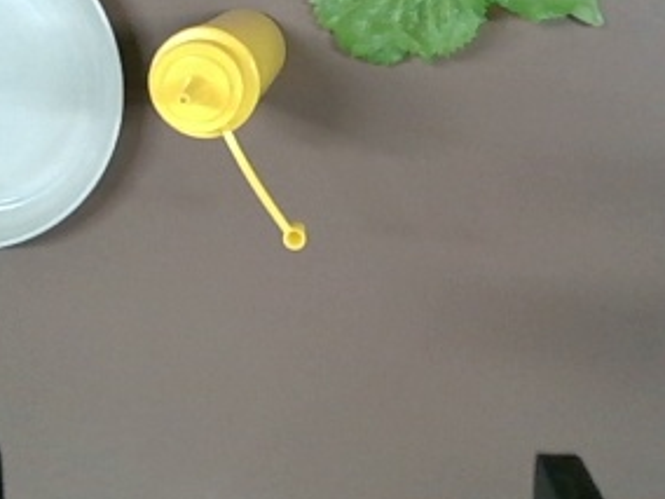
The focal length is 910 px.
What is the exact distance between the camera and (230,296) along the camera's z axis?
56.5 cm

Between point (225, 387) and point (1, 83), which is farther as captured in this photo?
point (225, 387)

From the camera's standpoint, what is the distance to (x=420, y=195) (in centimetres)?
53.8

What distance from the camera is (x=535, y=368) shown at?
0.57 metres

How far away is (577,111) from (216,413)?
0.29 meters

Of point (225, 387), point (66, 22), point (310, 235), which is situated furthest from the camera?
point (225, 387)

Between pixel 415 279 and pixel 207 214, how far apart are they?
5.19 inches

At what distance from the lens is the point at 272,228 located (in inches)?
21.60

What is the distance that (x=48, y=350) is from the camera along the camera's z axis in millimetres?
583

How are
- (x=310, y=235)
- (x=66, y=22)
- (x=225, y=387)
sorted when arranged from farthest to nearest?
(x=225, y=387), (x=310, y=235), (x=66, y=22)

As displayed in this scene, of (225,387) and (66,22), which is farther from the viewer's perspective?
(225,387)

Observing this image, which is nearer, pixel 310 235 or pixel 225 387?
pixel 310 235

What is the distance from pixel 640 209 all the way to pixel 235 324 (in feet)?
0.83

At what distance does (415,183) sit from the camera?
0.54m

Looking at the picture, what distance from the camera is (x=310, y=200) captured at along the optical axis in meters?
0.54

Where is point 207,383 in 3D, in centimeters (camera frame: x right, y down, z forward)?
(-7.9, 8.3, 58.6)

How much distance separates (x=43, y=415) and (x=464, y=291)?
0.925ft

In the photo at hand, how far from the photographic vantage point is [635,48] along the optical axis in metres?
0.50

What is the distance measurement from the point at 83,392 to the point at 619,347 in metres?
0.34

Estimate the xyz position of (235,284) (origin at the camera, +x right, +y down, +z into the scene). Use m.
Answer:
(-0.060, 0.020, 0.562)

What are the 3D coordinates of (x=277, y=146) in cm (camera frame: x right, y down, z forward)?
(-3.3, -6.1, 53.2)

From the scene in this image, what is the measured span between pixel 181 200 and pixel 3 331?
146 mm

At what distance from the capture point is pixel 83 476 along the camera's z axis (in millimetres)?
613
